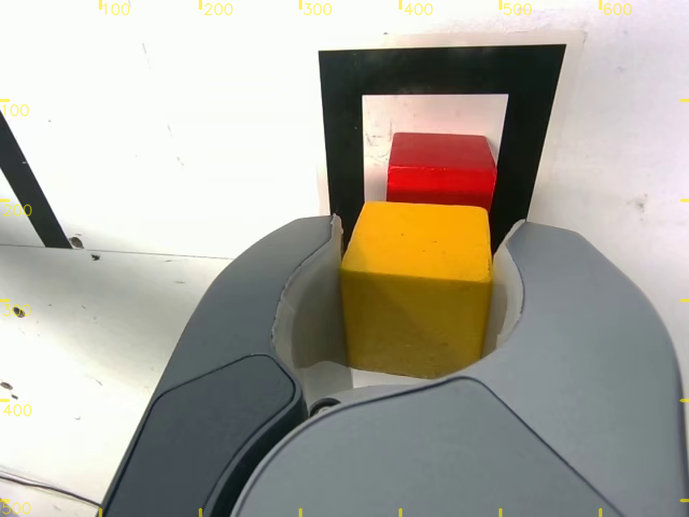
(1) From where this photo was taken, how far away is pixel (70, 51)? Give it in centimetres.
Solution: Depth: 19.2 centimetres.
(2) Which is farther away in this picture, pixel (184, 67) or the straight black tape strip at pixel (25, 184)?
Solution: That would be the straight black tape strip at pixel (25, 184).
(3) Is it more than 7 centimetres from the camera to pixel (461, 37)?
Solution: yes
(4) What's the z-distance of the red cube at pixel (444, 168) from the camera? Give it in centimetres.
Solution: It's 15.3 centimetres away.
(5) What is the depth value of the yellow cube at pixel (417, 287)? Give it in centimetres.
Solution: That's 10.8 centimetres.
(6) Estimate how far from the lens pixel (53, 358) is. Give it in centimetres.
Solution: Around 34.1 centimetres.
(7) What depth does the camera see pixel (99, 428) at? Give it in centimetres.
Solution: Looks like 39.8 centimetres.
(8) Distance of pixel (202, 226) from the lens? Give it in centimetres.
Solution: Approximately 23.8 centimetres.
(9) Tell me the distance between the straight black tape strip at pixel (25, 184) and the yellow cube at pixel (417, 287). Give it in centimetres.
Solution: I'd say 24.8 centimetres.
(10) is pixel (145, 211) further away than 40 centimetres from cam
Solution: no
